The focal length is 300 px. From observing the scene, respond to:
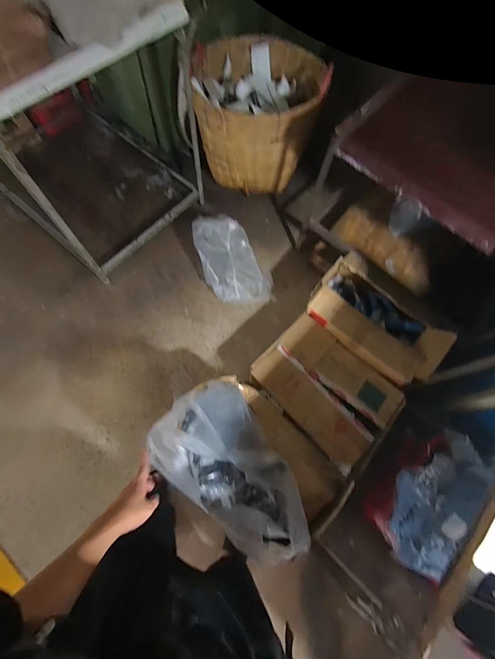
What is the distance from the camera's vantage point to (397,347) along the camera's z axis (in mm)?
1171

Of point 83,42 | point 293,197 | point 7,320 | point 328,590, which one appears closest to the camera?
point 83,42

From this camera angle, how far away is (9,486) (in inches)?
49.78

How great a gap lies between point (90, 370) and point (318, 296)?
43.22 inches

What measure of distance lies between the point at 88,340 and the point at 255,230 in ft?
3.547

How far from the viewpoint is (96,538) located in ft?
1.546

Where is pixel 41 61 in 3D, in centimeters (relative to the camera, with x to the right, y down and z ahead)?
(-53.2, -69.4, 78.3)

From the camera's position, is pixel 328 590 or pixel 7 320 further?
pixel 7 320

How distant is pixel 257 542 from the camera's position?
0.824m

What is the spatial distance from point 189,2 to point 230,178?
69.1 centimetres

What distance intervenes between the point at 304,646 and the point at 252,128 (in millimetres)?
2158

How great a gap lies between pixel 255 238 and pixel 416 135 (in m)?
0.915

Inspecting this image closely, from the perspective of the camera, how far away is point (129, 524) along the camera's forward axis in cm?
53.1

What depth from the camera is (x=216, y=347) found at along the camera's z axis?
4.963 ft

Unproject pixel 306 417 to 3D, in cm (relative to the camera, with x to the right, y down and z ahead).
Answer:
(22.4, 33.5, 114.7)

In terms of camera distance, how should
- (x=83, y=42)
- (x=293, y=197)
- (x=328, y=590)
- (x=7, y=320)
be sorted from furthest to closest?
(x=293, y=197) → (x=7, y=320) → (x=328, y=590) → (x=83, y=42)

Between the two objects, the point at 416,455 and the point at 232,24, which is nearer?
the point at 416,455

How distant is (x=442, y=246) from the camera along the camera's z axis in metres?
1.473

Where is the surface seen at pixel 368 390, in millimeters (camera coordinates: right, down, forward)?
(476, 238, 1192)

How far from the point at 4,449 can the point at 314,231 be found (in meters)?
1.769

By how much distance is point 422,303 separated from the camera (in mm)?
1545

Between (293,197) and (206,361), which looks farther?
(293,197)

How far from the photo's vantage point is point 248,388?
1.131 metres
